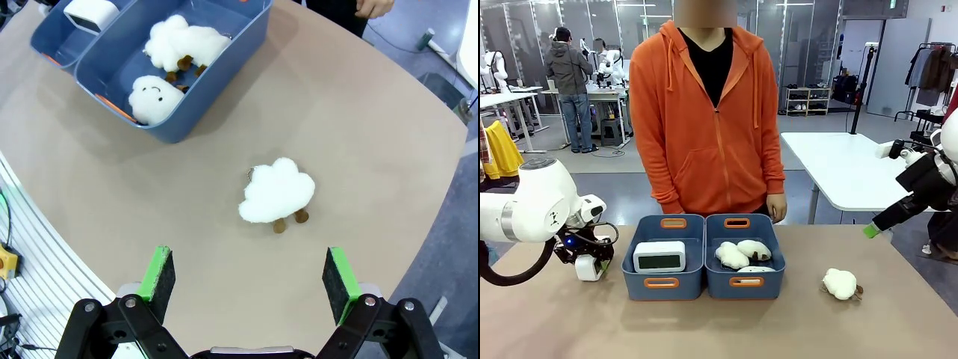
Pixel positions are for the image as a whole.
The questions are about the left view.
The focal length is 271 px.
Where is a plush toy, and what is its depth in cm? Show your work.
Position in the image: (279, 192)
Edges: (270, 222), (290, 159)
Apparent size = √((290 - 270)² + (222 - 159)²) = 66 px
Actual size ≈ 8.6 cm
Depth = focal length × actual size / apparent size = 271 × 8.6 / 66 = 35.3 cm
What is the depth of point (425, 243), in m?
1.145
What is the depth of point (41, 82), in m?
0.445
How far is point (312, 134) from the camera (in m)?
0.390
